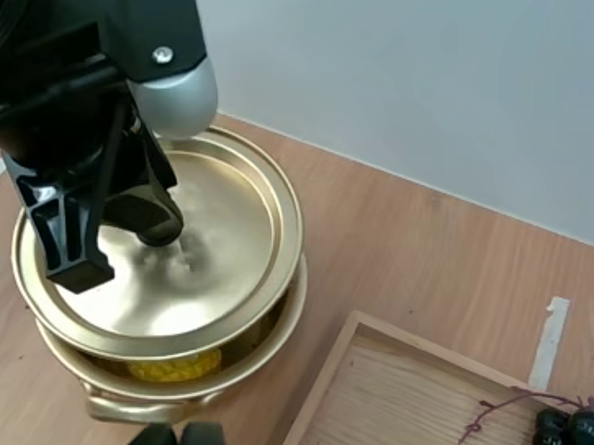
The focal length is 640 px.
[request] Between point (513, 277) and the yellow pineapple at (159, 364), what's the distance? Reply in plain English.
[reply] Approximately 27.8 centimeters.
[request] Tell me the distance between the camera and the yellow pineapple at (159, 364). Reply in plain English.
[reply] It's roughly 32.8 centimeters from the lens.
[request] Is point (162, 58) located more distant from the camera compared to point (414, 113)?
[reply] No.
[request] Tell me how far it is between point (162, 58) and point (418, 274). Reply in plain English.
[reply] Roughly 30.7 centimeters in a straight line.
